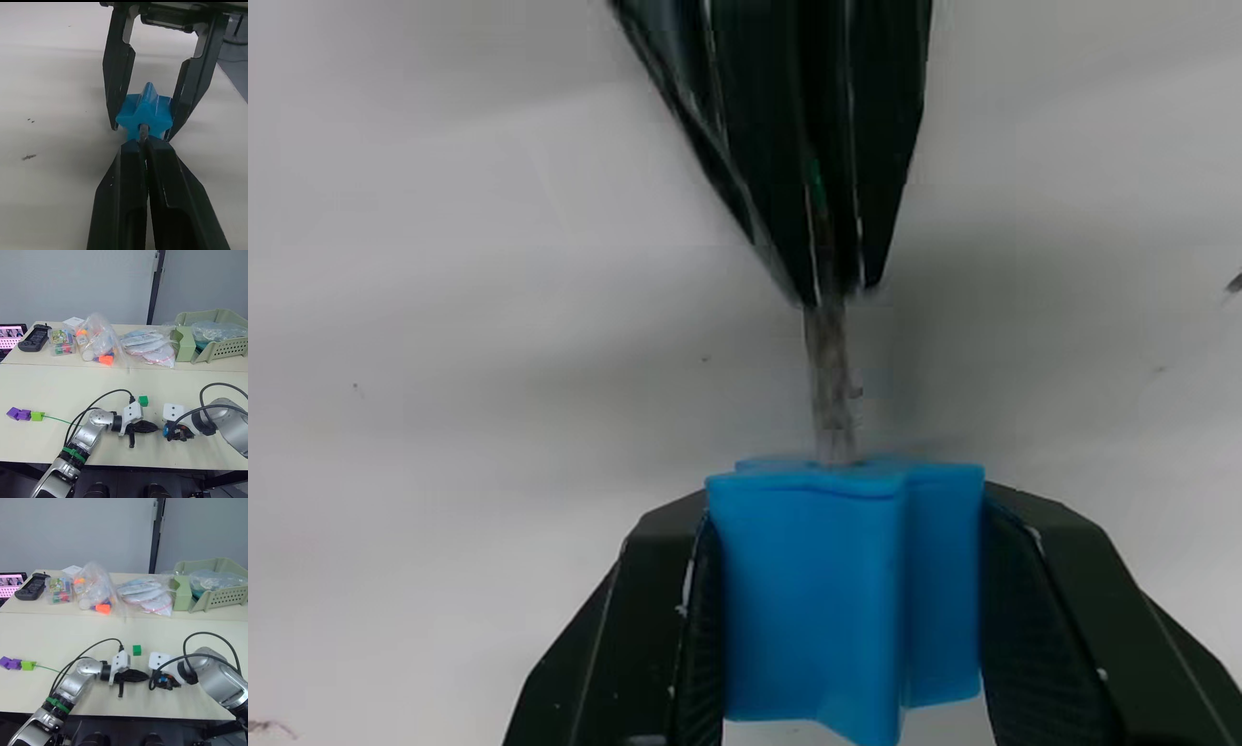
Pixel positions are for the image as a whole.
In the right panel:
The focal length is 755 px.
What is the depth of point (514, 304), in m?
0.107
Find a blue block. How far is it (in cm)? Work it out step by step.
Pixel: (840, 596)
Opposite edges: (843, 735), (847, 468)
Apparent size = √((847 - 843)² + (735 - 468)²) = 267 px
Actual size ≈ 2.8 cm
Depth = focal length · actual size / apparent size = 755 · 2.8 / 267 = 7.9 cm
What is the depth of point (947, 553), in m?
0.085
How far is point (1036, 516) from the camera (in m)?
0.079
